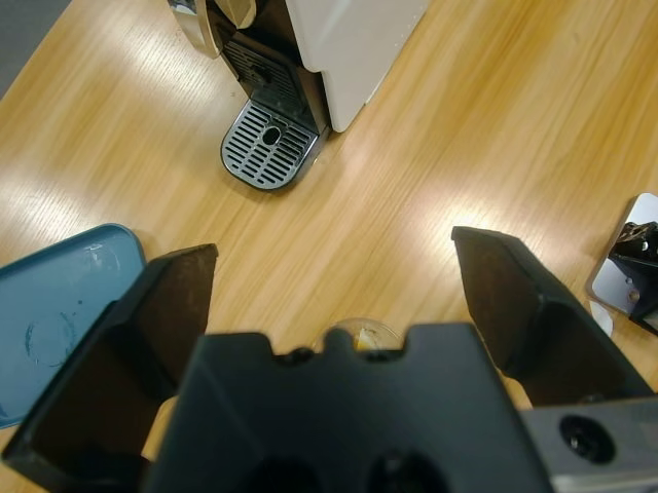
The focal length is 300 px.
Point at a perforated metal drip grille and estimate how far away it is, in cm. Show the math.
Pixel: (265, 148)
Endpoints: (230, 129), (298, 168)
Span in the image = sqrt((298 - 230)**2 + (168 - 129)**2) = 78 px
Actual span ~ 8.0 cm
Distance = focal length * actual span / span in the image = 300 * 8.0 / 78 = 30.8 cm
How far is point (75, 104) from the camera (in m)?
0.353
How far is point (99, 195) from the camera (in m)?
0.336
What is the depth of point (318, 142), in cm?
29.4
